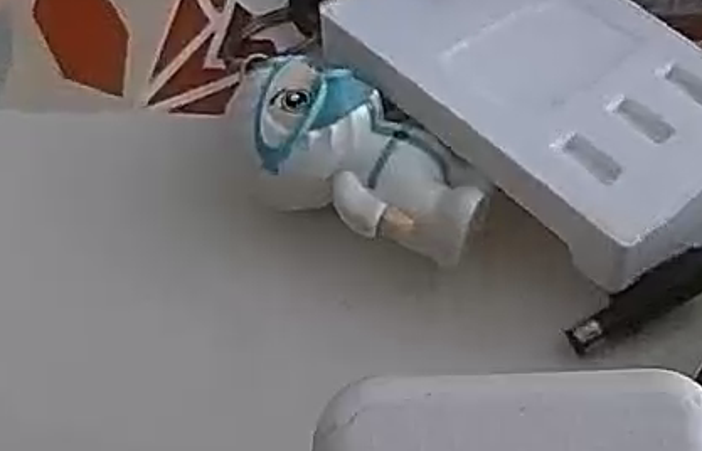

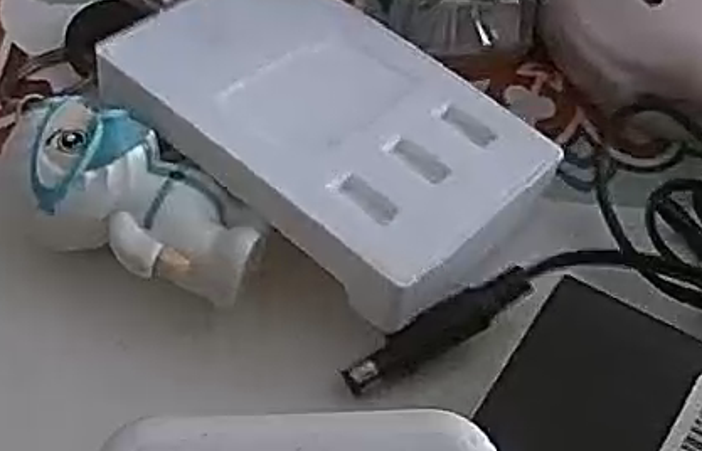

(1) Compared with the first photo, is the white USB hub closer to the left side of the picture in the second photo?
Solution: Yes.
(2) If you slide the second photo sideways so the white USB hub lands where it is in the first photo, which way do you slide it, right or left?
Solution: Right.
